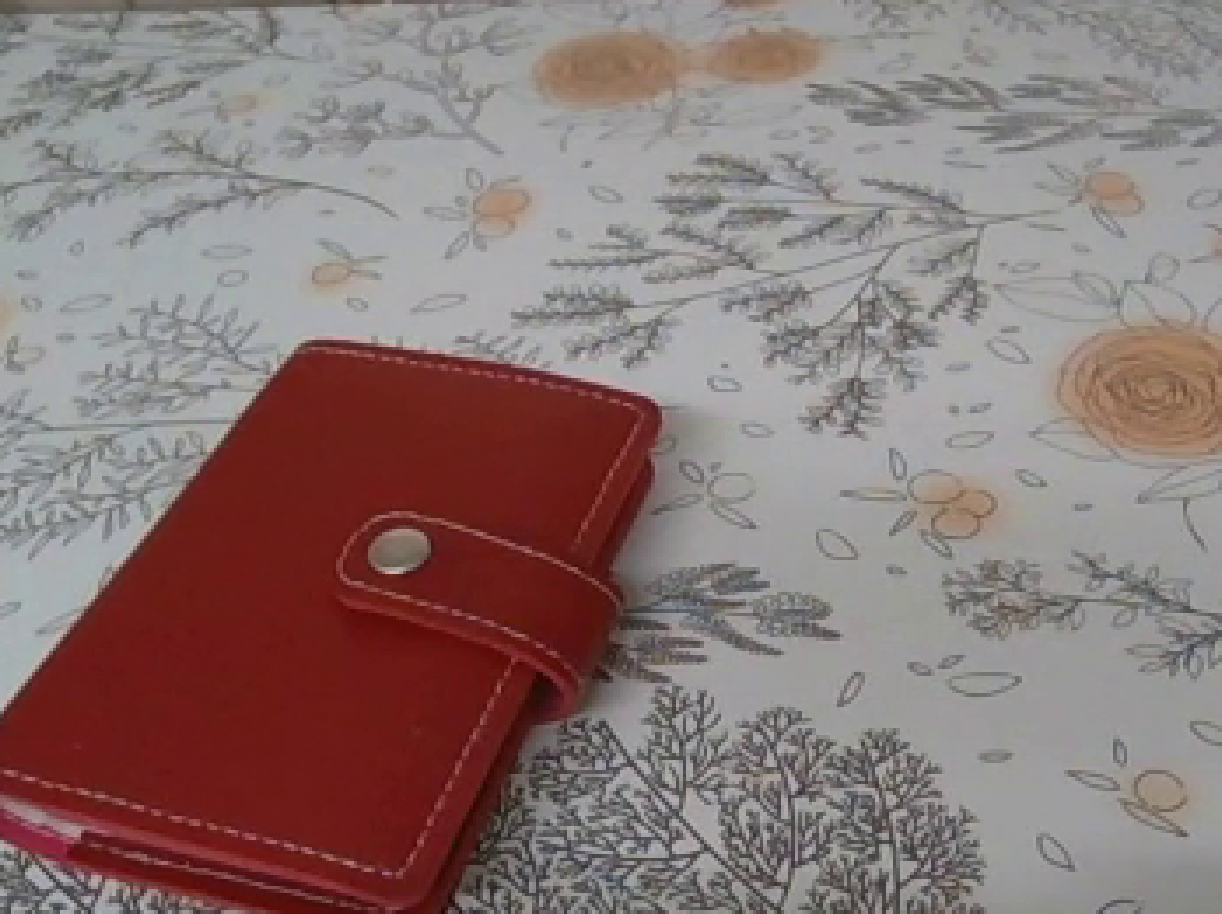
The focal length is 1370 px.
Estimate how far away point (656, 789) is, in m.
0.208
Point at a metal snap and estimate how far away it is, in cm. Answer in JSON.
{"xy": [397, 548], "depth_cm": 21.1}
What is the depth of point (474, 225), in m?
0.312
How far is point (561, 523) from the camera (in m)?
0.222
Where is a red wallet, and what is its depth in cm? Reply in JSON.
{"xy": [281, 719], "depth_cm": 19.8}
